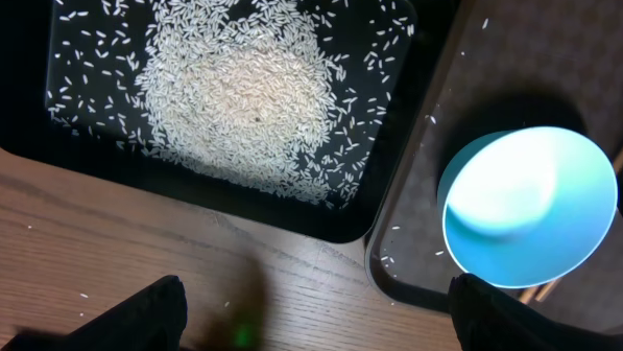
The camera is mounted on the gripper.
Measure how far the spot at (x=40, y=160) and the spot at (x=17, y=66) are from each other.
(A) 6.7 centimetres (B) 3.6 centimetres
Answer: (A) 6.7 centimetres
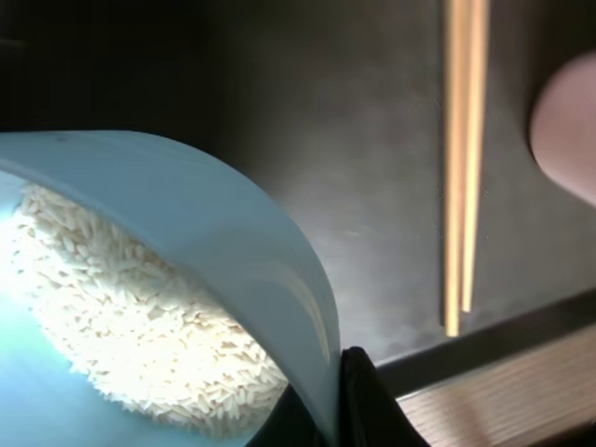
Measure how far the spot at (x=75, y=322) and the spot at (x=582, y=232) are from each other.
(A) 37.1 centimetres (B) 23.6 centimetres
Answer: (B) 23.6 centimetres
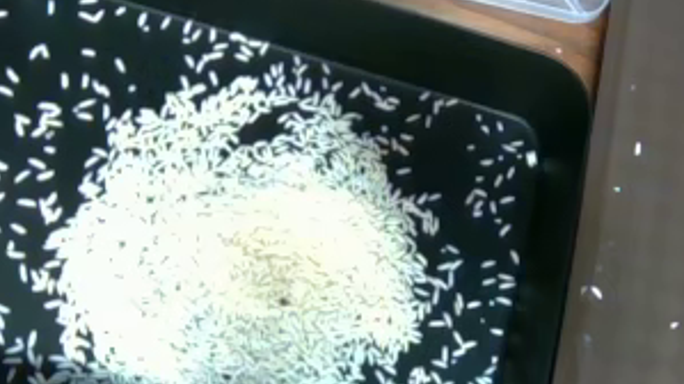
Measure how far the spot at (x=598, y=211) and the spot at (x=328, y=259) are from each other.
(A) 25.8 centimetres (B) 12.4 centimetres
Answer: (B) 12.4 centimetres
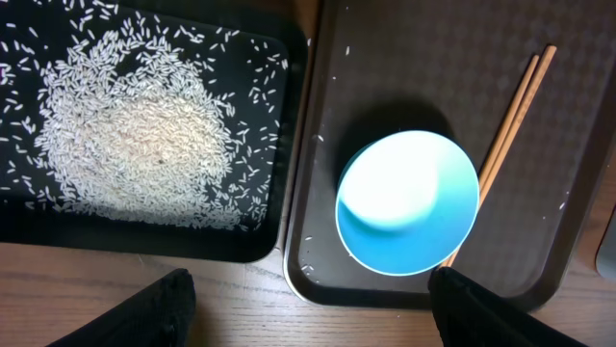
Measure how far the spot at (x=130, y=156) and the spot at (x=399, y=327) are from each other.
(A) 14.5 centimetres (B) 6.7 centimetres (C) 31.4 centimetres
Answer: (C) 31.4 centimetres
